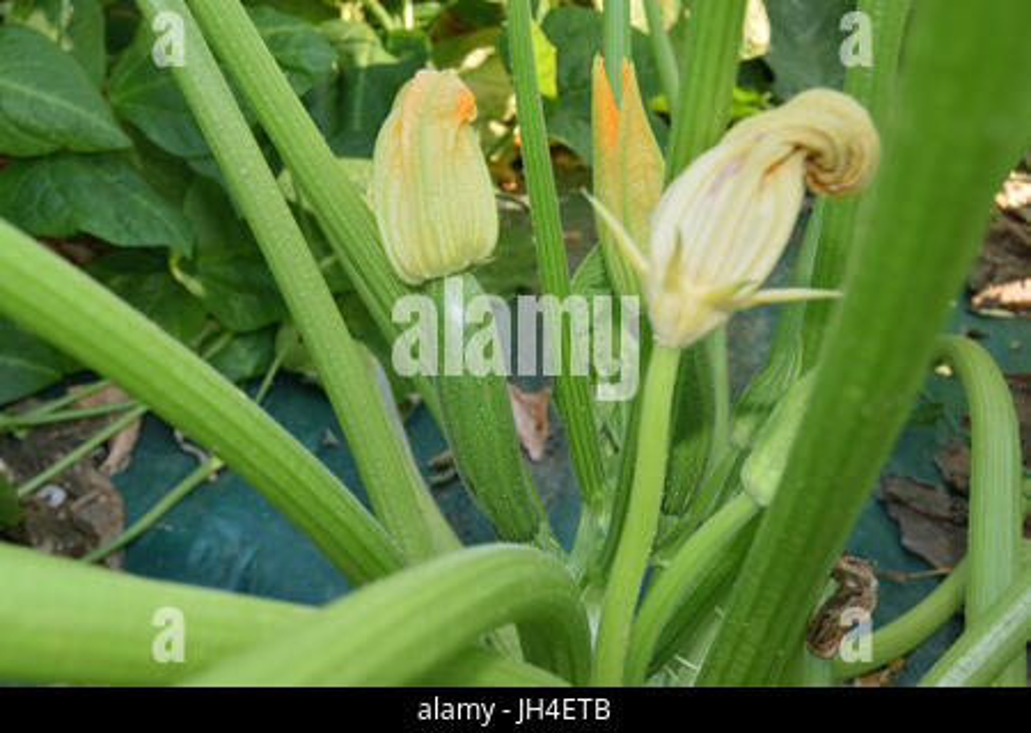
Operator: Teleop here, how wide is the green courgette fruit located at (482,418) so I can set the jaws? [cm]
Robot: 2.6 centimetres.
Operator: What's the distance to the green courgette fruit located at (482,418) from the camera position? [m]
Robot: 0.632 metres.
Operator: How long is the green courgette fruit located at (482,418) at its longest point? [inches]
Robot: 4.2 inches.
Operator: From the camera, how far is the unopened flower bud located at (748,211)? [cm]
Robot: 50.5 centimetres.
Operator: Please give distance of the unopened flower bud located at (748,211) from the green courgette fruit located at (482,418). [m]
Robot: 0.168 metres.
